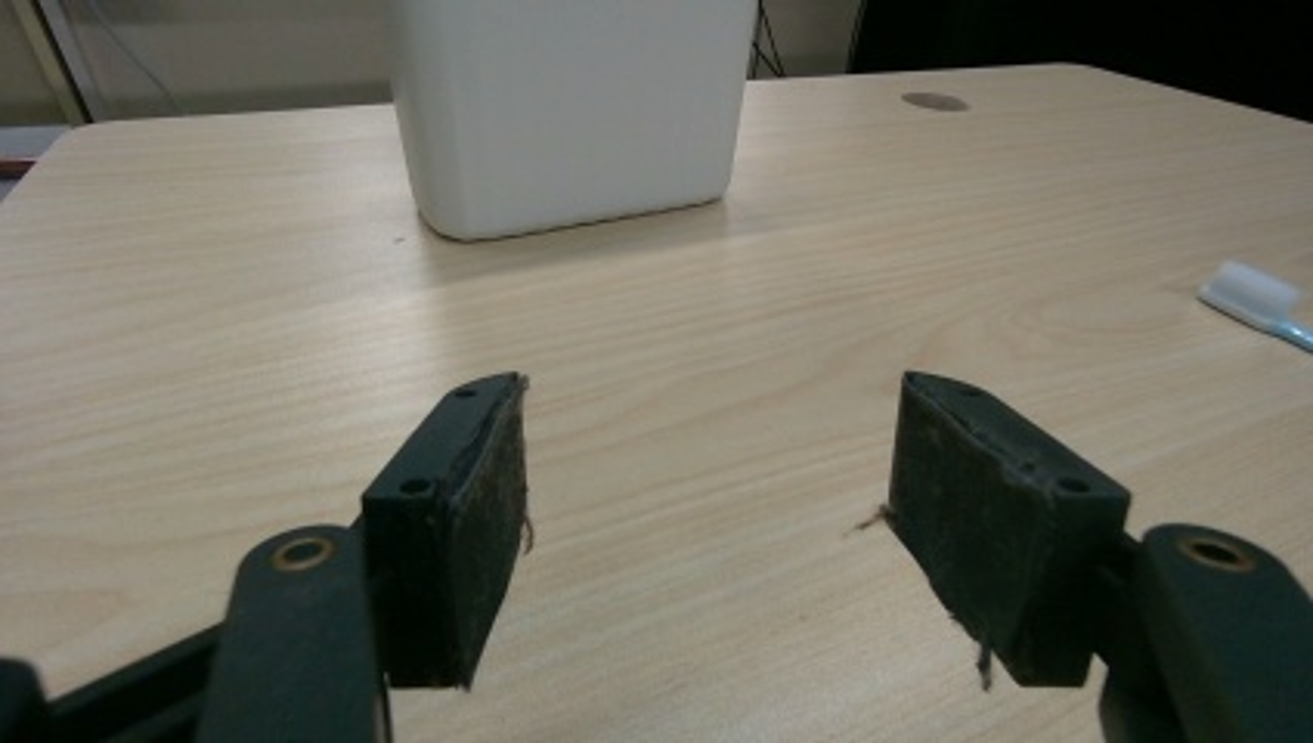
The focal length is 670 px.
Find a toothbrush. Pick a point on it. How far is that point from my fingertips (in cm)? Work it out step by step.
Where the fingertips would meet: pixel (713, 416), depth ≈ 11.4 cm
Toothbrush: pixel (1252, 295), depth ≈ 26.1 cm
Ahead = object depth - fingertip depth = 26.1 - 11.4 = 14.7 cm
Right of the fingertips ≈ 22.4 cm
Down from the fingertips ≈ -3.7 cm
Straight-line distance = √(ahead² + right² + down²) = √(14.7² + 22.4² + (-3.7)²) = 27.0 cm
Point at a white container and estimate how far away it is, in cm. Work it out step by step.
Position in the image: (568, 97)
Edge pixels: (401, 119), (738, 119)
Span in the image = 738 - 401 = 337 px
Real span ≈ 13.9 cm
Distance from the camera = focal length · real span / span in the image = 670 · 13.9 / 337 = 27.6 cm
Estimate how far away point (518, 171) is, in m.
0.26
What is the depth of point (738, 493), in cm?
17.2
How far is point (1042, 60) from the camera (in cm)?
124.7
